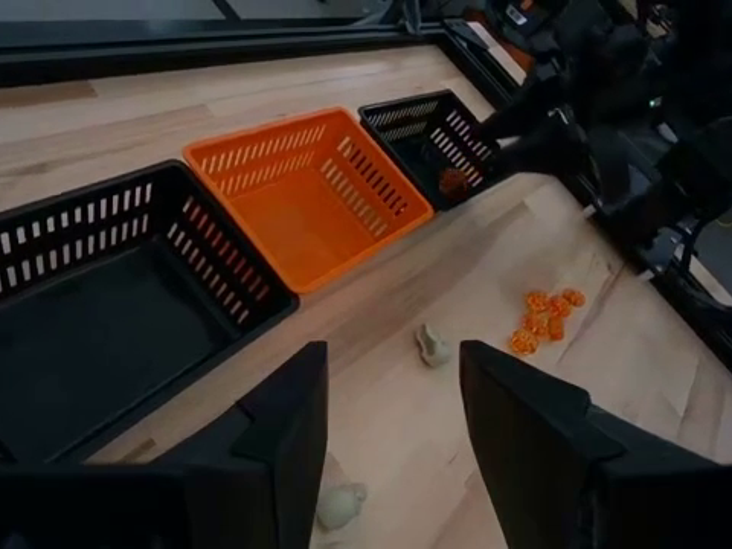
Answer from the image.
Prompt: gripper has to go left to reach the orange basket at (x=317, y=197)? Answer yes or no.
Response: Yes.

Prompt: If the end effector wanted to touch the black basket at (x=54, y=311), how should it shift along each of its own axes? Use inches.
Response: The gripper should go 6.7in to the left, 2.0in down and 5.5in forward.

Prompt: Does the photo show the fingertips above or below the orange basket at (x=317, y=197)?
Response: The fingertips appear below the orange basket at (x=317, y=197) in the photo.

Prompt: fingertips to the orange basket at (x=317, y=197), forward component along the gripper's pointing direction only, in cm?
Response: 30.5cm ahead.

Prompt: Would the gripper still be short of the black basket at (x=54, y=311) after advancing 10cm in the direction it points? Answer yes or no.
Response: Yes.

